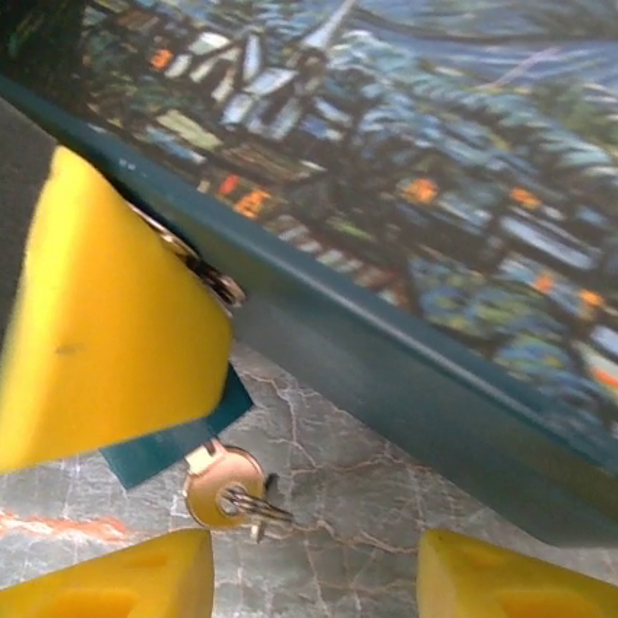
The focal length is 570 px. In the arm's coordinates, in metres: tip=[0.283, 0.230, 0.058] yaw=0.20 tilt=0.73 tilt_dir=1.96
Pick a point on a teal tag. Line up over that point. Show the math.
Teal tag: pixel (167, 448)
Where the gripper would land: (347, 537)
Error right in the picture: about -0.027 m
Error up in the picture: about 0.018 m
Picture right, in the arm's axes = (cos(yaw), sin(yaw)) = (cos(0.20), sin(0.20)) = (0.980, 0.199)
Picture up, in the arm's axes = (-sin(yaw), cos(yaw)) = (-0.199, 0.980)
Move = error right * picture right + error up * picture up = -0.027 * (0.980, 0.199) + 0.018 * (-0.199, 0.980) = (-0.030, 0.012) m
New position = tip + move = (0.283, 0.230) + (-0.030, 0.012) = (0.253, 0.242) m
Length of the move = sqrt((-0.030)^2 + 0.012^2) = 0.032 m
Lined up to begin with (within 0.02 m)? 0.032 >= 0.02, so no
